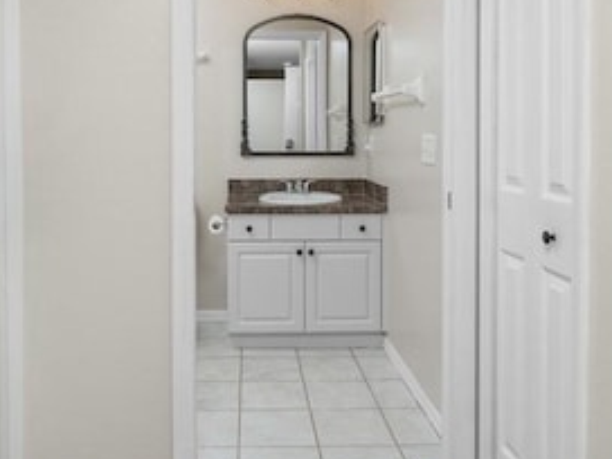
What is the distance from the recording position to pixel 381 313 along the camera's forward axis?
4334 millimetres

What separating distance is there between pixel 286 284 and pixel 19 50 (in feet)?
7.31

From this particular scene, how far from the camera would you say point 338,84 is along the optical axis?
4827 mm

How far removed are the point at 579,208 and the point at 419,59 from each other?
1.71m

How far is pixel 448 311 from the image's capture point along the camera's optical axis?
264cm

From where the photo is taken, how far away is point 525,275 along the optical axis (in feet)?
7.27

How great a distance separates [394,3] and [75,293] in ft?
7.51

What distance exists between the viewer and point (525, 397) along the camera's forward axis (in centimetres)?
226

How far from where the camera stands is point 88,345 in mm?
2548

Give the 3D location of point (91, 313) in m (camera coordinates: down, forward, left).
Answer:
(0.26, 2.54, 0.69)

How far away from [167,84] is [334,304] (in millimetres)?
2136

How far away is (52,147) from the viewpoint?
2.47m

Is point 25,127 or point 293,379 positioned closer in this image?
point 25,127

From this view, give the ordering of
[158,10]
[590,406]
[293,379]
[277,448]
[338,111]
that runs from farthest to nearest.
[338,111]
[293,379]
[277,448]
[158,10]
[590,406]

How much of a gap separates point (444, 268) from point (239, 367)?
1728 millimetres

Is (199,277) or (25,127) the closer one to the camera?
(25,127)

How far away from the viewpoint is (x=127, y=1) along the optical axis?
95.0 inches

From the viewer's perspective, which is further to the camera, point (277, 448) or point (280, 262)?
point (280, 262)

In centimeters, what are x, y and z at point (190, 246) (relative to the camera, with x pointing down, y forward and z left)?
(5, 253, 38)

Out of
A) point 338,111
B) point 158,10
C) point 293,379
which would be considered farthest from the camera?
point 338,111

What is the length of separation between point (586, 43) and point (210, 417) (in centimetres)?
229

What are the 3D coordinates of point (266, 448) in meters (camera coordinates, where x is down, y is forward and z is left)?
(0.81, 3.02, 0.15)

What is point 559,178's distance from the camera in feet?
6.39
